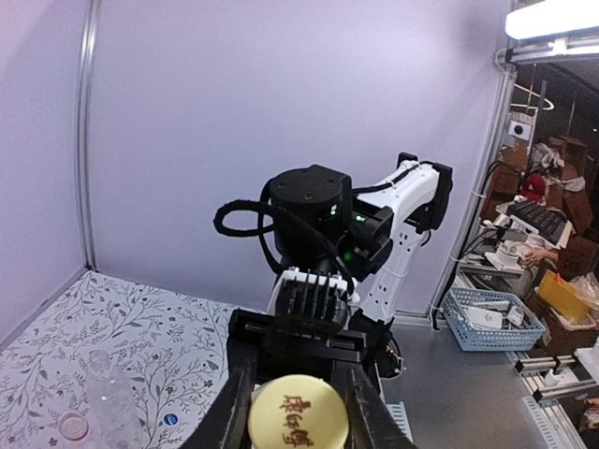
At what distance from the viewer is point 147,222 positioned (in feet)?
2.580

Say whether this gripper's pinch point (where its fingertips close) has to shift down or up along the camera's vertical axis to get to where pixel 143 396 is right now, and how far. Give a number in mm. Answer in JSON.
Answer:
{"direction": "down", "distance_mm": 266}

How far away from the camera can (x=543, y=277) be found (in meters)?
1.246

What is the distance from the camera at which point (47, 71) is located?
51.2 centimetres

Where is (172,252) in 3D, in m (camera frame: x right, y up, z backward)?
(-0.332, -0.086, -0.813)

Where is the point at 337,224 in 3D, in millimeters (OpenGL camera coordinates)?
(32, -3, -248)

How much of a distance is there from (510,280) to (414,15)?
46.29 inches

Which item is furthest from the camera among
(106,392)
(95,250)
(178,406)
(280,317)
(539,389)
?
(95,250)

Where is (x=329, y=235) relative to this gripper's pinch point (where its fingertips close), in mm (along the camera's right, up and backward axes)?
(26, 40, -155)

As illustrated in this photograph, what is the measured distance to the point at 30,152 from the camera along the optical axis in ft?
1.730

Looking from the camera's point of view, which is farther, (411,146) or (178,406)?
(411,146)

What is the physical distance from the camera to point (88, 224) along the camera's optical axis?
0.788m

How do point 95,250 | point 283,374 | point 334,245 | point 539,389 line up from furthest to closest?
1. point 95,250
2. point 539,389
3. point 334,245
4. point 283,374

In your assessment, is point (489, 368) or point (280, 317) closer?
point (280, 317)

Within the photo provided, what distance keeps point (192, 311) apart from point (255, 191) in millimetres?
330

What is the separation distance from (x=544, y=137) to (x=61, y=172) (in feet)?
15.281

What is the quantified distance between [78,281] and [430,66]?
1038 millimetres

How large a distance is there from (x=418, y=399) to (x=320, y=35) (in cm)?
80.7

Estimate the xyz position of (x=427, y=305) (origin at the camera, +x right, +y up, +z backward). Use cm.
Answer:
(37.6, -24.4, -84.3)

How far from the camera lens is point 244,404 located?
0.078 m

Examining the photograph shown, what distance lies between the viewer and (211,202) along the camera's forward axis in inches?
29.92

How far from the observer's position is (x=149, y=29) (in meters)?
0.613

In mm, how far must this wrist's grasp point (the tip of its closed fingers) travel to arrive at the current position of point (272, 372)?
132

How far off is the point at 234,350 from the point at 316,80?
60.4 centimetres

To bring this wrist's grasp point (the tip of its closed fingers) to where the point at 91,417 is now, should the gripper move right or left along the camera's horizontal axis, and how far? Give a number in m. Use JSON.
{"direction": "left", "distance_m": 0.349}

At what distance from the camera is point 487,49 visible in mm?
595

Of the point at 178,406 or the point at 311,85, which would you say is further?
the point at 311,85
